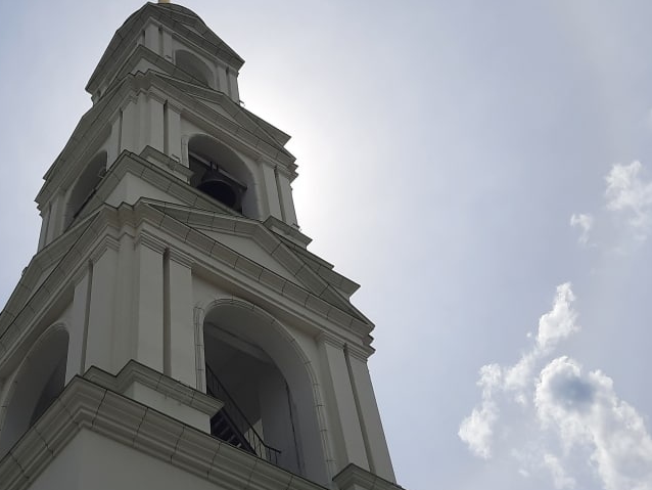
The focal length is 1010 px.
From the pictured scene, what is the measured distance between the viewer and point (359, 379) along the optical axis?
17292 millimetres

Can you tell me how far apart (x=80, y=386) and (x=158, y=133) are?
1004cm

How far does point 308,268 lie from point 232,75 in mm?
11069

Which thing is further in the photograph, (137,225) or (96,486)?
(137,225)

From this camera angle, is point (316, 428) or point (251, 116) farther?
point (251, 116)

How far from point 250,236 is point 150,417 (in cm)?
662

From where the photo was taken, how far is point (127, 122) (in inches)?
831

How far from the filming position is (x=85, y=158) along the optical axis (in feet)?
73.6

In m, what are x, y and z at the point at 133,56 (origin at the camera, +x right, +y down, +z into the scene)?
(-4.68, -4.60, 24.29)

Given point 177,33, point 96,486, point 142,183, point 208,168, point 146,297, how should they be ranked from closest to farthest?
point 96,486
point 146,297
point 142,183
point 208,168
point 177,33

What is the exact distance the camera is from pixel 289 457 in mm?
16052

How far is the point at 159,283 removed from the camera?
50.4ft

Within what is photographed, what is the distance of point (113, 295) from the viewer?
49.0 ft

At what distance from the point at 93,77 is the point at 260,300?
1430 cm

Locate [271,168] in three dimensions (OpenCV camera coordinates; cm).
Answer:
(-124, -175, 2314)

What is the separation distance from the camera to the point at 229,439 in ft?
52.5

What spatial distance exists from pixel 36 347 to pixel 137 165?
371 centimetres

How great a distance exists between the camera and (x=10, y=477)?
41.3ft

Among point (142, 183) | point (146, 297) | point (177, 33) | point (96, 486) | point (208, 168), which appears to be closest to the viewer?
point (96, 486)

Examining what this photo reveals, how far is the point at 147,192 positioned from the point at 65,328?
3008 mm

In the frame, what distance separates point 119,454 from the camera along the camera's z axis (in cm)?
1168

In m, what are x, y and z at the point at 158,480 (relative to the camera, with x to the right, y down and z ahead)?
(-1.96, 2.77, 11.88)

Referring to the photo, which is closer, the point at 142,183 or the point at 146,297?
the point at 146,297
